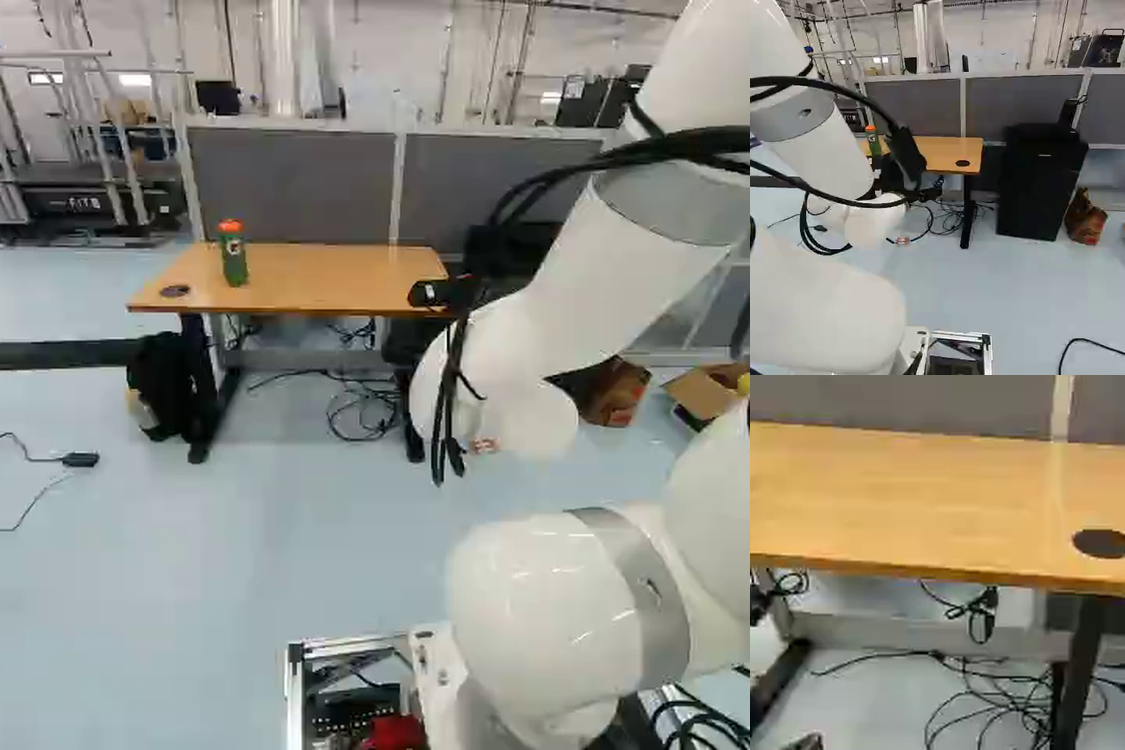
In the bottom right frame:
Query: nearer the camera? the spot at (x=1065, y=697) or the spot at (x=1120, y=702)
a: the spot at (x=1120, y=702)
b: the spot at (x=1065, y=697)
Result: b
Query: Less than 90 inches between the lens and the spot at (x=1107, y=631)?
a: No
b: Yes
Result: b
Query: Range to the spot at (x=1010, y=466)?
a: 148.0 inches
b: 37.3 inches
c: 74.3 inches
d: 294.6 inches
Result: b
Query: Does the spot at (x=863, y=539) fall at a range of less than 50 inches from the camera?
a: No
b: Yes
Result: b
Query: What's the 3D distance the spot at (x=1120, y=702) to the spot at (x=1010, y=466)?
a: 30.4 inches
b: 16.8 inches
c: 9.3 inches
Result: a
Query: what depth is the spot at (x=988, y=375) at
a: 42.8 inches
b: 113.9 inches
c: 69.8 inches
Result: a
